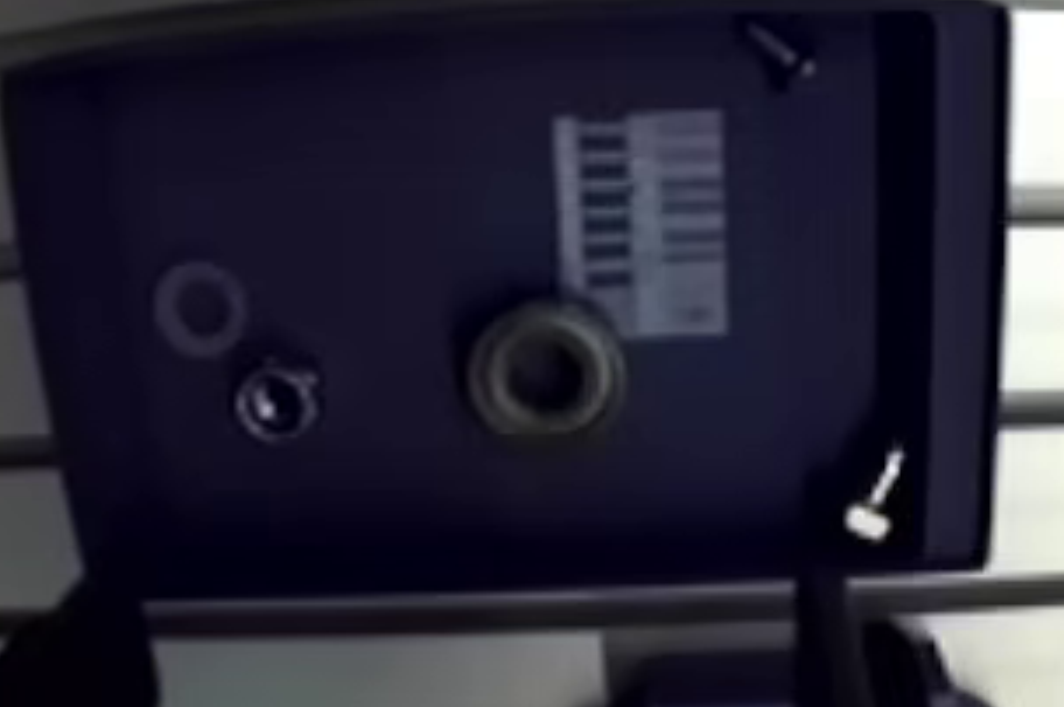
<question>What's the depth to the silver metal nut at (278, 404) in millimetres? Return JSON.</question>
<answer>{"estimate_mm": 295}</answer>
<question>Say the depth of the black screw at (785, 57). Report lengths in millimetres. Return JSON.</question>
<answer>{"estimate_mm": 269}</answer>
